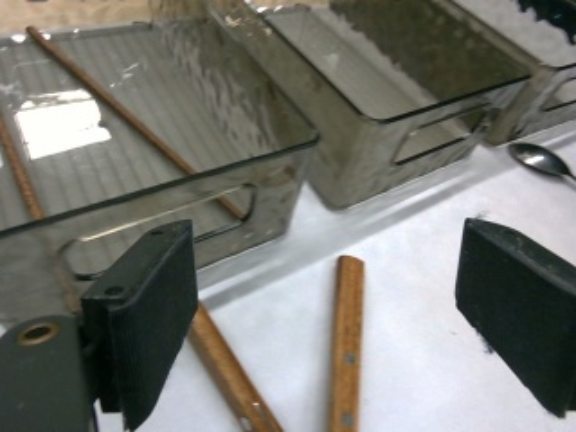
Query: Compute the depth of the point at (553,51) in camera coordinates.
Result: That's 15.0 inches.
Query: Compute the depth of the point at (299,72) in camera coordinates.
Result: That's 9.0 inches.
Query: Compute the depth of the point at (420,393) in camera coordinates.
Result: That's 7.6 inches.
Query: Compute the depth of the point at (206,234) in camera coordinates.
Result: That's 7.6 inches.
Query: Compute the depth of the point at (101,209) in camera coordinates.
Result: That's 5.6 inches.
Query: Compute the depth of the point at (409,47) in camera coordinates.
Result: That's 13.8 inches.
